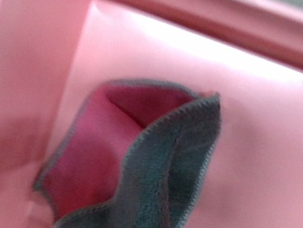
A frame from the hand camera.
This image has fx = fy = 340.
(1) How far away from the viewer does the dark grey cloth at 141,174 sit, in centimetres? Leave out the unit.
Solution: 20.1
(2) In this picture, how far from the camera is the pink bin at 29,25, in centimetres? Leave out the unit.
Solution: 17.7
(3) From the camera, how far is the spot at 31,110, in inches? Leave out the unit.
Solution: 8.5
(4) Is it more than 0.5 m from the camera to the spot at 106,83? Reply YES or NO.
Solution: NO
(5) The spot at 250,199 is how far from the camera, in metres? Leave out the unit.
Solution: 0.246
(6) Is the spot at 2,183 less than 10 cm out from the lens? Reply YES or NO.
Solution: NO
